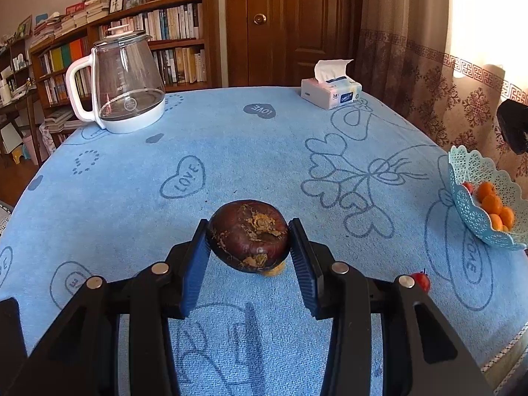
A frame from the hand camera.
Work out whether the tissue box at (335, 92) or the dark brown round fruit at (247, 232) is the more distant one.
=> That's the tissue box.
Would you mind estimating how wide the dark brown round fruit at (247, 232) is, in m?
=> Around 0.038 meters, I'd say.
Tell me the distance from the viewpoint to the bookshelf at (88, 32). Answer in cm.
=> I'd estimate 98.8 centimeters.
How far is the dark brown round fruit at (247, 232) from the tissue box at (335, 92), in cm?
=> 43.4 centimeters
